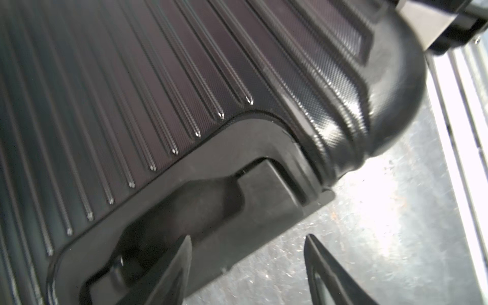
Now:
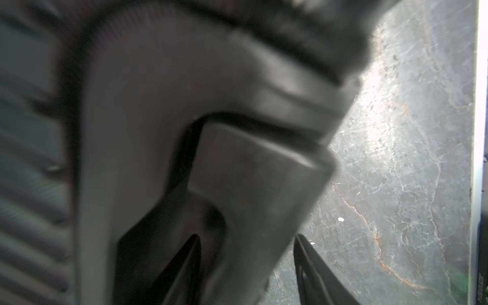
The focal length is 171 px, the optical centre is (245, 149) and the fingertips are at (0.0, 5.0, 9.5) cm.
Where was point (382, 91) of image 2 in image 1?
[384, 184]
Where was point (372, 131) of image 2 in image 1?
[379, 216]
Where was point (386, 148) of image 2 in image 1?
[394, 234]
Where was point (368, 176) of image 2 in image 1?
[380, 260]
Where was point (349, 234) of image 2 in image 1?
out of view
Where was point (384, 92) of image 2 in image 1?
[385, 185]
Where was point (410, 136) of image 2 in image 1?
[412, 226]
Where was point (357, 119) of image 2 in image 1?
[365, 203]
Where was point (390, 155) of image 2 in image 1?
[398, 241]
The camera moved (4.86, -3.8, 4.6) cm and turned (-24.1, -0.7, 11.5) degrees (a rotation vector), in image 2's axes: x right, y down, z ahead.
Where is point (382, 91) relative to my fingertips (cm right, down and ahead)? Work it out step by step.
In image 1: (384, 184)
Lens distortion: small, but non-square pixels can throw off triangulation
Depth by eye ≈ 20.8 cm
Right of the camera ≈ 16.7 cm
Down from the camera ≈ -6.6 cm
From the fingertips = (right, down, depth) − fingertips = (16.7, -6.6, 20.8) − (0.0, 5.0, 9.5) = (16.7, -11.6, 11.3) cm
If I closed now, would that point be between the fingertips? no
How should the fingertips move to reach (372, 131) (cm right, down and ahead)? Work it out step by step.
In image 1: (379, 216)
Lens distortion: small, but non-square pixels can throw off triangulation
Depth by eye ≈ 22.0 cm
Right of the camera ≈ 16.4 cm
Down from the camera ≈ -2.1 cm
From the fingertips = (right, down, depth) − fingertips = (16.4, -2.1, 22.0) − (0.0, 5.0, 9.5) = (16.4, -7.1, 12.5) cm
If I closed now, would that point be between the fingertips? no
